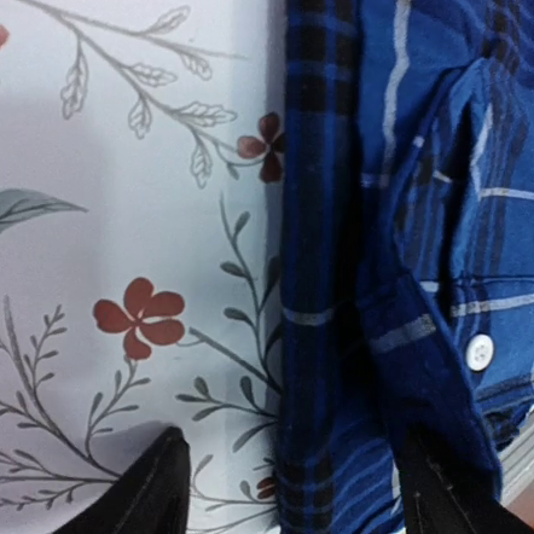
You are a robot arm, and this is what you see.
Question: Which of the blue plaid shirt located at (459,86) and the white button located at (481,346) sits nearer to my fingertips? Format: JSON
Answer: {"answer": "white button"}

